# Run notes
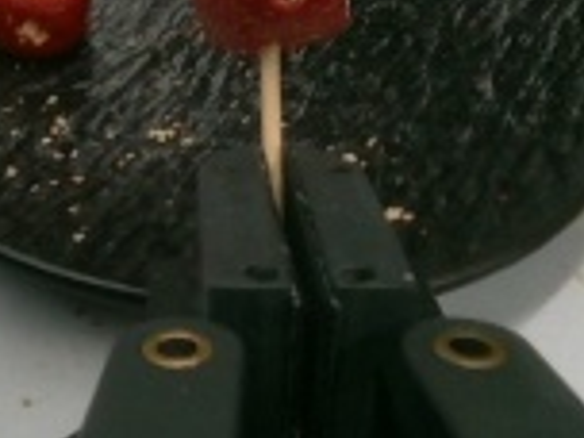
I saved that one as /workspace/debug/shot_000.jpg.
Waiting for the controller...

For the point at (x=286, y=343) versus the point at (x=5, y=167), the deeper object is the point at (x=5, y=167).
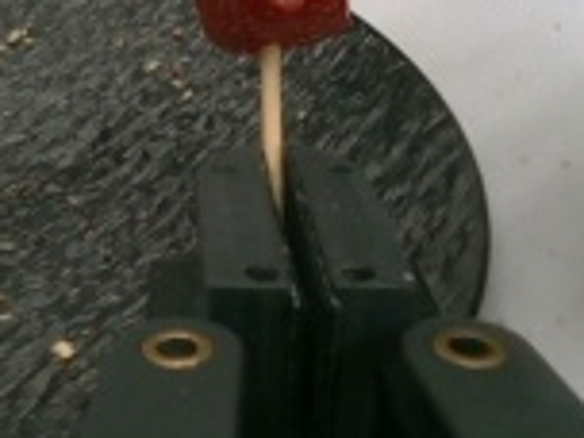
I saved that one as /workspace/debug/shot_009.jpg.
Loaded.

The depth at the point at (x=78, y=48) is 24.5 centimetres.
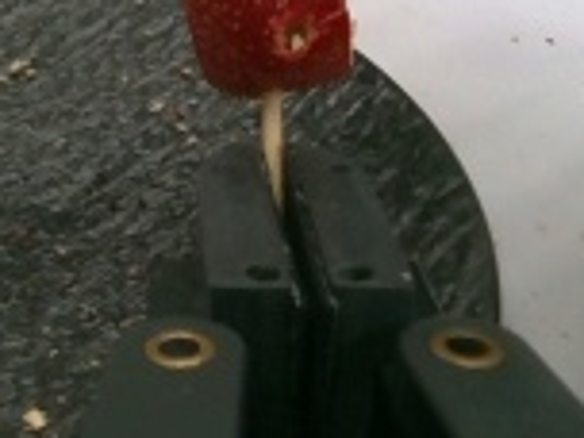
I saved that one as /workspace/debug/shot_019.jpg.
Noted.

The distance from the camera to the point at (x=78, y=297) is 18.7 centimetres.
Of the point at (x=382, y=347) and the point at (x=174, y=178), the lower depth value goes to the point at (x=382, y=347).
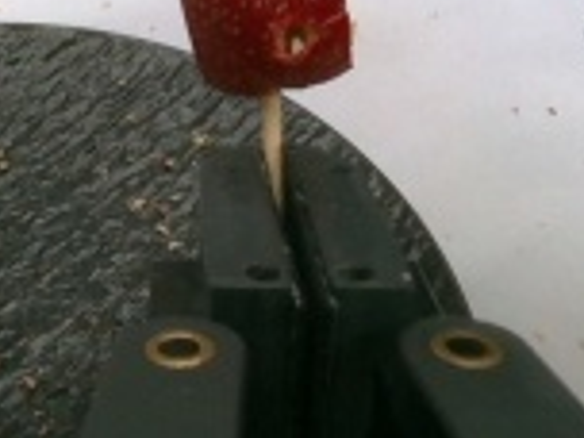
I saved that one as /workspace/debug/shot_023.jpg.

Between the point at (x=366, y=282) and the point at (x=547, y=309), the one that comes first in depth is the point at (x=366, y=282).
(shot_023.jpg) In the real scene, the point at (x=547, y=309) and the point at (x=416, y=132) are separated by 7.6 centimetres, point to point.
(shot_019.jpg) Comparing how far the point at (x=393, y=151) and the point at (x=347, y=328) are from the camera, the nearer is the point at (x=347, y=328).
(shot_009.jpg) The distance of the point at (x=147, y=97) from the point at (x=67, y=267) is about 6.7 centimetres.
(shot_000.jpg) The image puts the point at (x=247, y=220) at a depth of 8.3 centimetres.
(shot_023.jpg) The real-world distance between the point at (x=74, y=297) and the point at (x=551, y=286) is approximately 14.1 centimetres.
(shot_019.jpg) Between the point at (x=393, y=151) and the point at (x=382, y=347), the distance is 16.3 centimetres.
